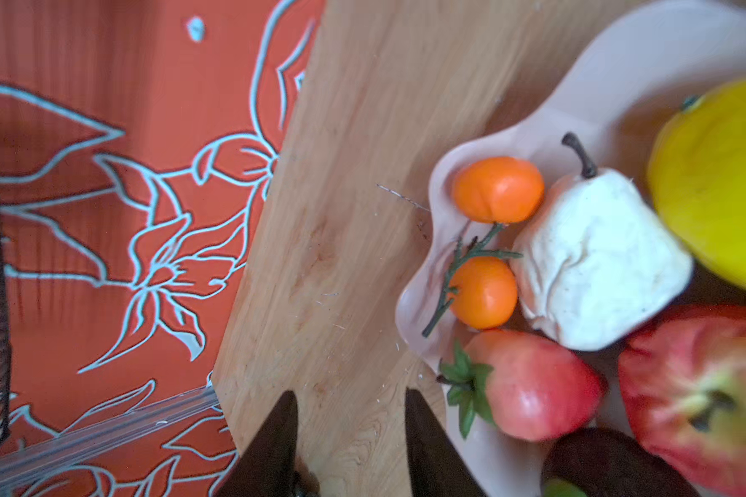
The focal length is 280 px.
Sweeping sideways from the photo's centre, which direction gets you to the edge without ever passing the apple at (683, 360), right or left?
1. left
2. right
1. left
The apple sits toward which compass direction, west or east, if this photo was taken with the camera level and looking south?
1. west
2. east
1. west
